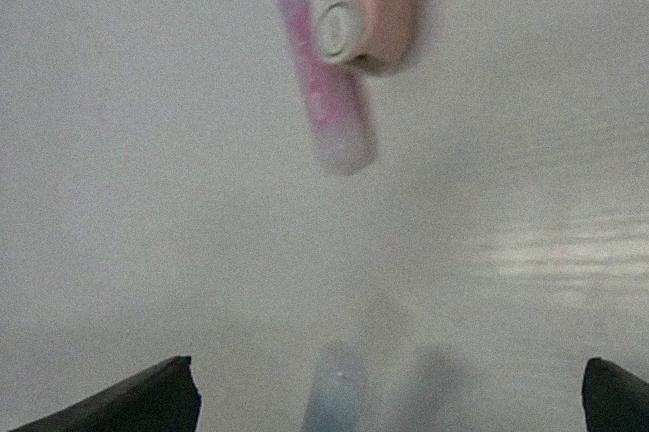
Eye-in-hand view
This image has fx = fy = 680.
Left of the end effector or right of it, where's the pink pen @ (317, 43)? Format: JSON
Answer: {"answer": "left"}
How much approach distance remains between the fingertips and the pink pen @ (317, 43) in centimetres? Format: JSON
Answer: {"answer_cm": 16.6}
